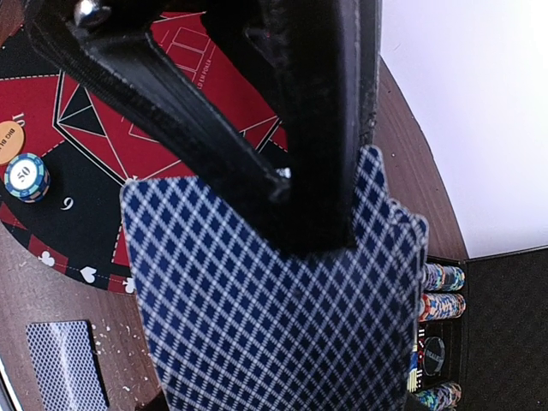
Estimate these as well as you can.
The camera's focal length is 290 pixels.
Can you estimate how far pixel column 75, row 288 is from pixel column 461, row 384?
Options: 52.9 centimeters | 87.7 centimeters | 145.4 centimeters | 241.0 centimeters
-> 52.9 centimeters
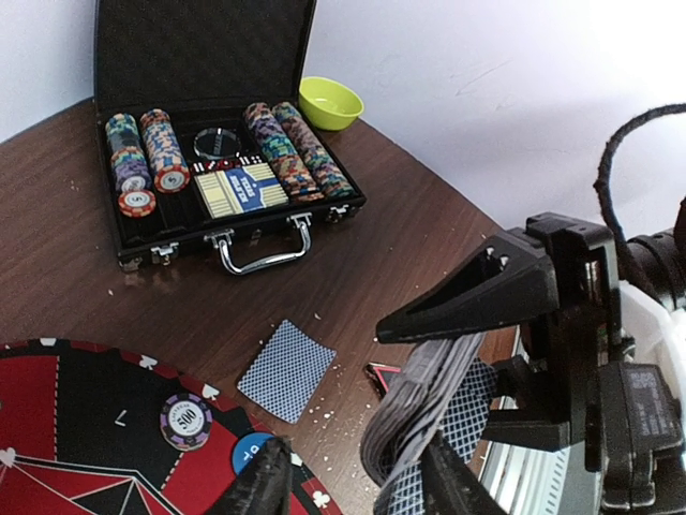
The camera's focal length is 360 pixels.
Can you estimate how far pixel column 639, row 291 is from pixel column 592, row 273?
-> 2.1 centimeters
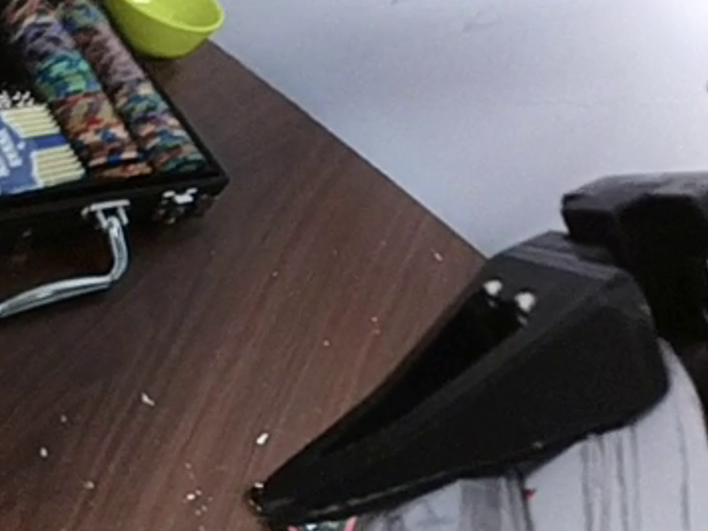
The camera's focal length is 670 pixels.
Can you estimate how far pixel column 447, row 430 is from pixel column 523, row 470?
Options: 2.9 centimeters | 1.4 centimeters
-> 1.4 centimeters
